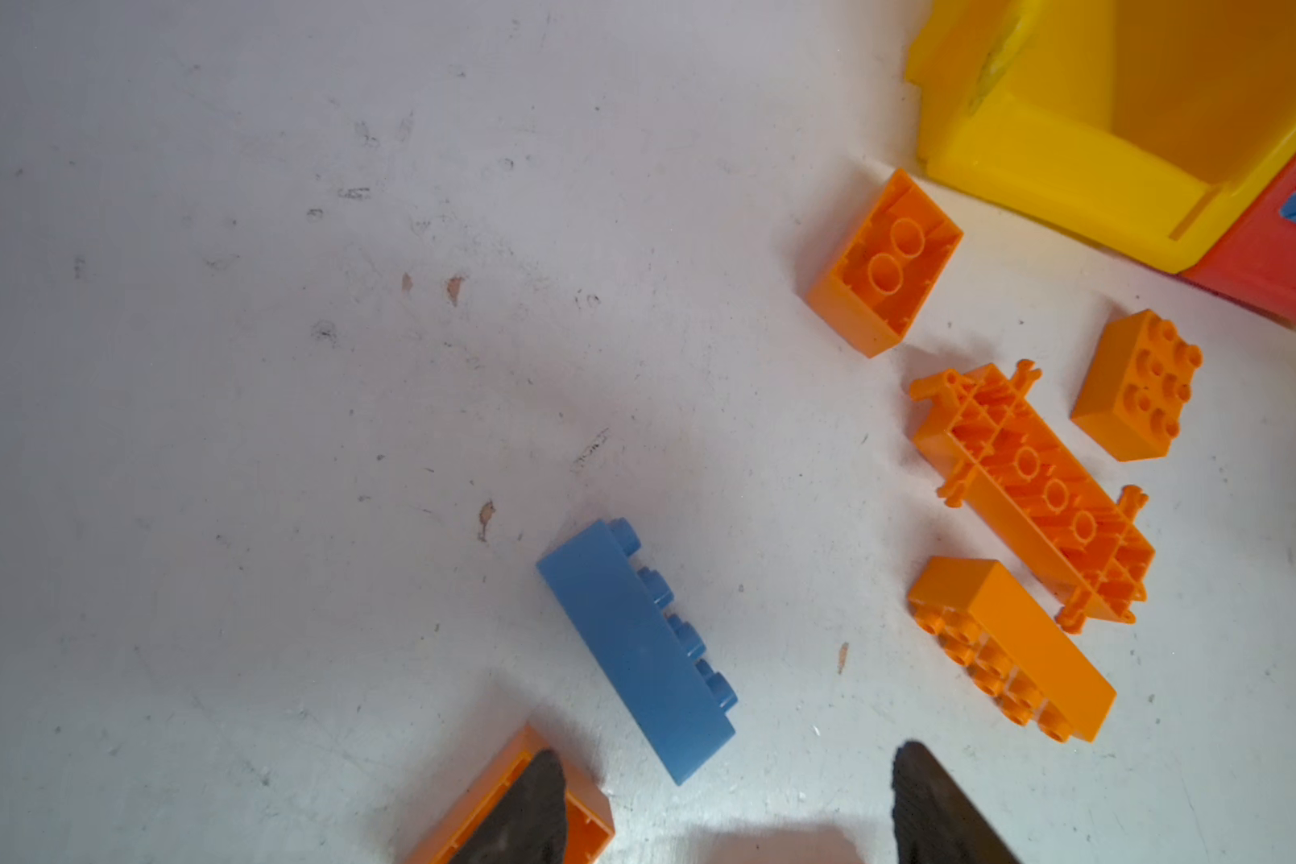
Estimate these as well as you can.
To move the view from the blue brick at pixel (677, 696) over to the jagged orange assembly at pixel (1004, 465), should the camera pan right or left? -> right
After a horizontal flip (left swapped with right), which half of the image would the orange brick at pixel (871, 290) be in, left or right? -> left
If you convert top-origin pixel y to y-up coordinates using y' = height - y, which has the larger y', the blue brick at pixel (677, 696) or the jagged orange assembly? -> the jagged orange assembly
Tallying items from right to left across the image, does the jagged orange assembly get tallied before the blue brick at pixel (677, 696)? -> yes
